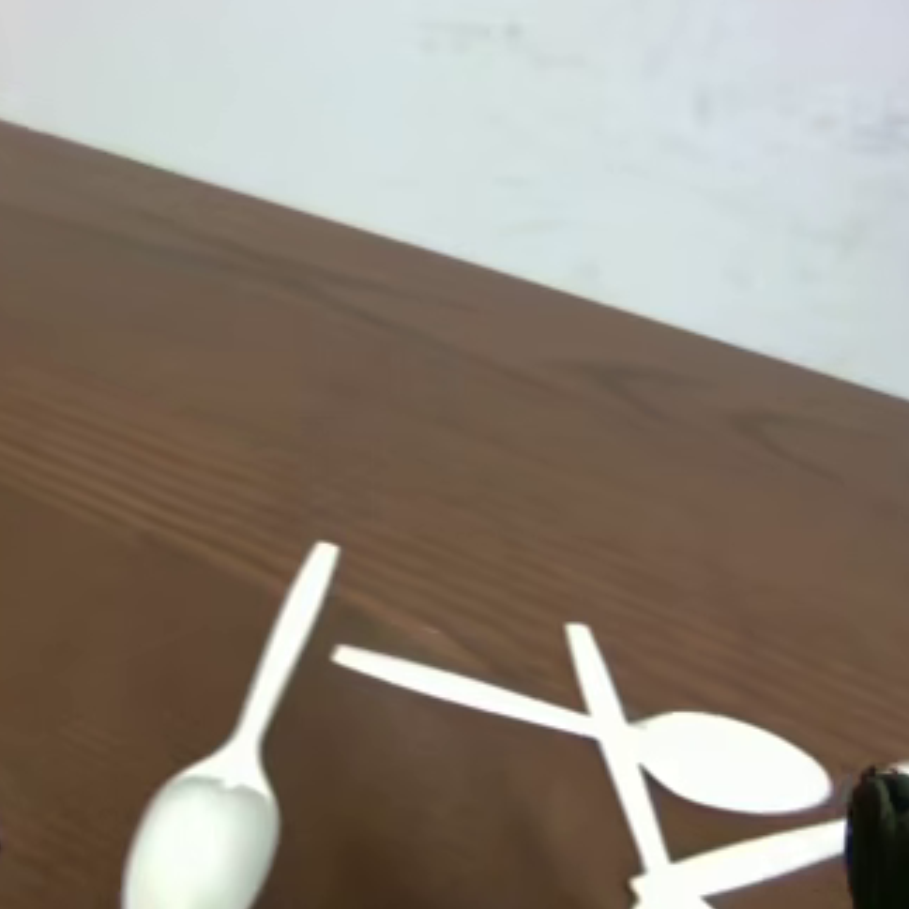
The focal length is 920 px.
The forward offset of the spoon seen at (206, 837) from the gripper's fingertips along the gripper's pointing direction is 11 cm.
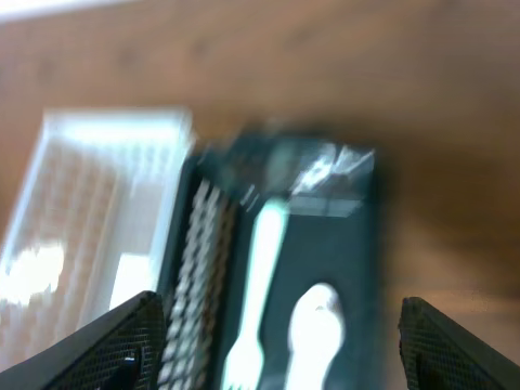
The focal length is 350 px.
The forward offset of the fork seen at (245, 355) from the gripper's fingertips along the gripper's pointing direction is 11 cm.
